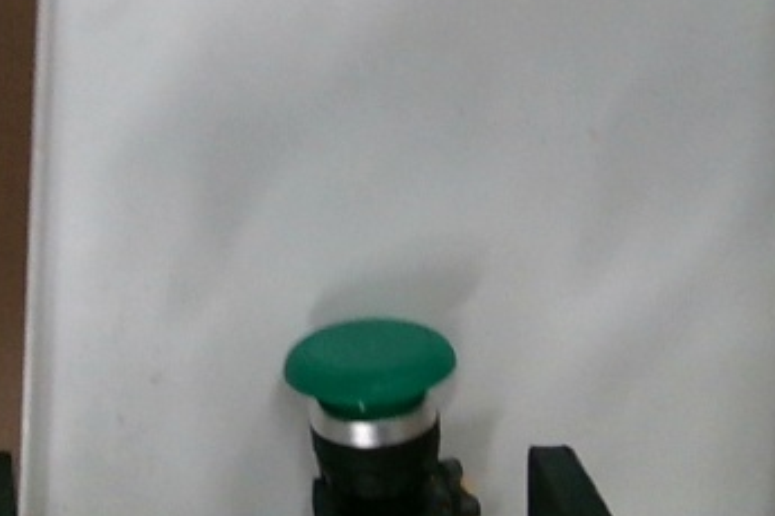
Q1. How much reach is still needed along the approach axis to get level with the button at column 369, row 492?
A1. about 23 millimeters

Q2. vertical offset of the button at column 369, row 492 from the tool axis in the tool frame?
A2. down by 19 millimeters

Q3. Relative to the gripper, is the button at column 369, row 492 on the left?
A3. no

